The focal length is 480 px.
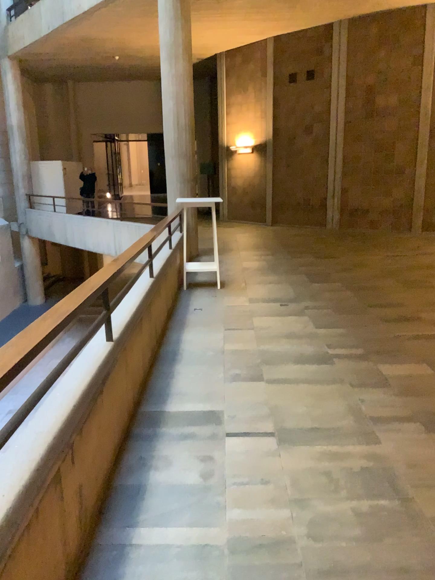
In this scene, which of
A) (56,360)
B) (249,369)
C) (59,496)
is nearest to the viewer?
(59,496)

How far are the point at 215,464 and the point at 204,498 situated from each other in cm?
28

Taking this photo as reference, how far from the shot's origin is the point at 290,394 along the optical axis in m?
3.38

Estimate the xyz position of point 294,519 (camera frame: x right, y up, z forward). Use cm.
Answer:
(35, -107, 218)

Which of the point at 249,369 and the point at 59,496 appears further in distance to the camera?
the point at 249,369

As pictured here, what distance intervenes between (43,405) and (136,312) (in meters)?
1.45

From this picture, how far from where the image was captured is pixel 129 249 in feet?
11.3

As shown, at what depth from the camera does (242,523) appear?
2160mm

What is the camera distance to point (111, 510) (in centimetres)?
225

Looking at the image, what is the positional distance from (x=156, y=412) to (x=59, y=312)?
52.2 inches

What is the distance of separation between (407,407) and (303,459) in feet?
3.13

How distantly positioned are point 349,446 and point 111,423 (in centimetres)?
134

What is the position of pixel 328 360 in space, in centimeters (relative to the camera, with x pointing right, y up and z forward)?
(92, -63, 394)

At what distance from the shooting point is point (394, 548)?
1998 millimetres

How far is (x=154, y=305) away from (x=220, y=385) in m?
1.08

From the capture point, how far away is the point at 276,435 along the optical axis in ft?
9.41

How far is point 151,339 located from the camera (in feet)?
13.3

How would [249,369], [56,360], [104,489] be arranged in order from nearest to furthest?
[56,360] < [104,489] < [249,369]

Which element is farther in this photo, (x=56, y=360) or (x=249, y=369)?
(x=249, y=369)

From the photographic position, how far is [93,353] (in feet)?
8.55

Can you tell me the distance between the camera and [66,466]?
1.88 m

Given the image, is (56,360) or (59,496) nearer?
(59,496)

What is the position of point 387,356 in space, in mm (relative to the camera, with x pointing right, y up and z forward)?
(1427, -602, 4023)
